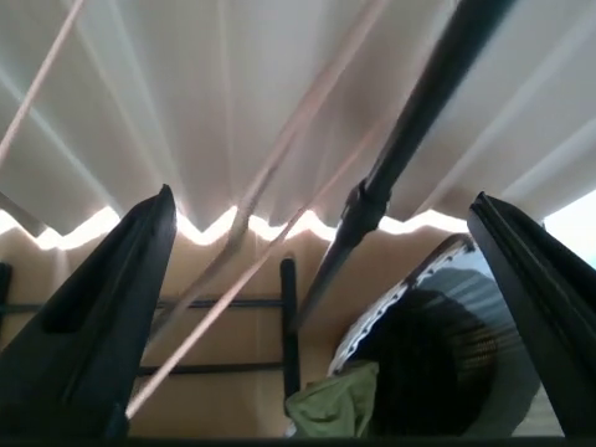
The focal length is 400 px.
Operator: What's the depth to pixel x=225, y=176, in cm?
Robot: 92.6
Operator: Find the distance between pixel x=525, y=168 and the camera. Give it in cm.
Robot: 87.7
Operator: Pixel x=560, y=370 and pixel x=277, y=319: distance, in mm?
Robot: 920
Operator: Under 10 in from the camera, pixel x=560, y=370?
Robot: yep
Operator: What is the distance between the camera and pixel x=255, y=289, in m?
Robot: 1.040
